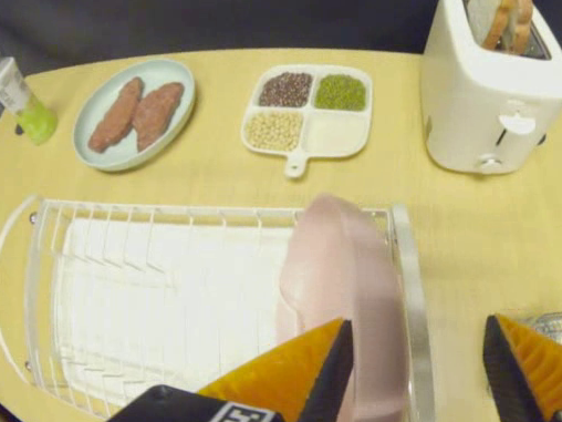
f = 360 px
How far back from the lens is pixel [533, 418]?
2.4 in.
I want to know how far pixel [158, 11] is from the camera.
21.2 in.
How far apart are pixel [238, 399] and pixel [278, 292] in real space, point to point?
10.4 in.
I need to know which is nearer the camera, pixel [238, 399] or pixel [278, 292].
Pixel [238, 399].
